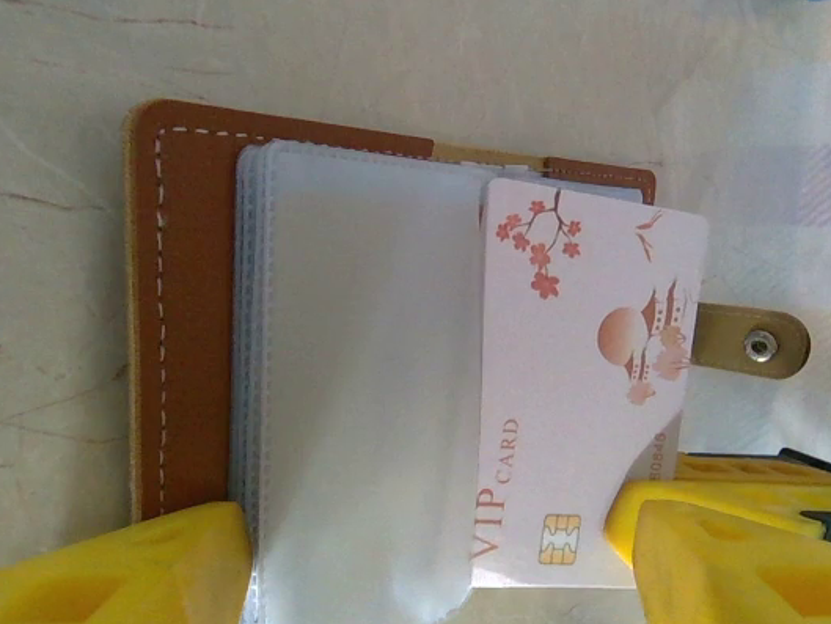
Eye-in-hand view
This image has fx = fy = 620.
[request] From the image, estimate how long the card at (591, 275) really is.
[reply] 8.9 cm.
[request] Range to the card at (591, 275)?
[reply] 13.1 cm.
